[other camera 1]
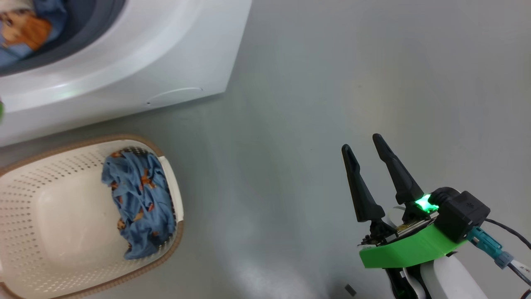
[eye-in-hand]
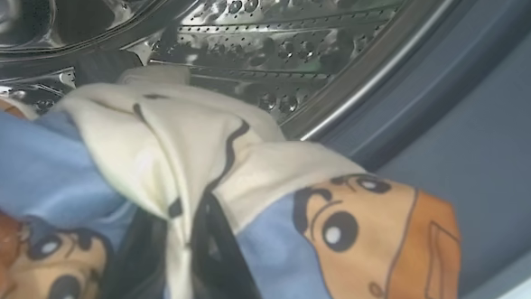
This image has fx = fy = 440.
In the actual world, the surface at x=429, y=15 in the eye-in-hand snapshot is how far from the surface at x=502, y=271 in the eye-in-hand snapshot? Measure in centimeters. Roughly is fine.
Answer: 9 centimeters
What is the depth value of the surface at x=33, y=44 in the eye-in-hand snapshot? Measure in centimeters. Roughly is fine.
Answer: 39 centimeters
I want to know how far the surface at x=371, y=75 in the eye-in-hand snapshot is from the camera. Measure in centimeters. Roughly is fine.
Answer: 18 centimeters
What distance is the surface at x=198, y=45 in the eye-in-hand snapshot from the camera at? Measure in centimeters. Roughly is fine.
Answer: 39 centimeters
